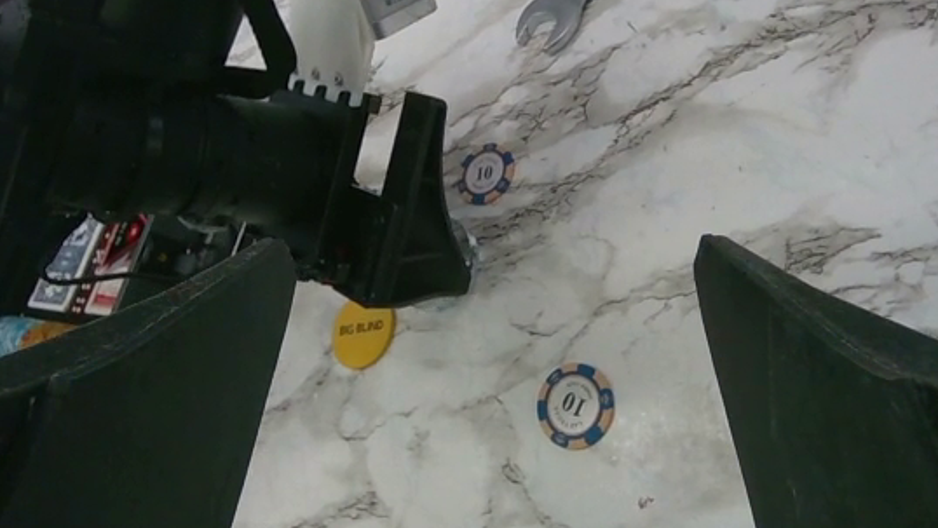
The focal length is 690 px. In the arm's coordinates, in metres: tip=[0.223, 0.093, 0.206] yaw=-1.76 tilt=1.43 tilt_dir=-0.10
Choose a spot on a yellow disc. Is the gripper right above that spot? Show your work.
Yellow disc: at (363, 331)
Spot straight below the gripper: (739, 407)
Error right in the image ≈ -0.216 m
Error up in the image ≈ 0.066 m
Image right, in the arm's axes = (cos(yaw), sin(yaw)) = (cos(-1.76), sin(-1.76)) = (-0.188, -0.982)
Image up, in the arm's axes = (-sin(yaw), cos(yaw)) = (0.982, -0.188)
Move = error right * image right + error up * image up = -0.216 * (-0.188, -0.982) + 0.066 * (0.982, -0.188) = (0.105, 0.200) m
Goal = tip + move = (0.223, 0.093) + (0.105, 0.200) = (0.328, 0.293) m
Distance to move = sqrt(0.105^2 + 0.200^2) = 0.226 m
Lined up (within 0.02 m)? 0.226 >= 0.02, so no
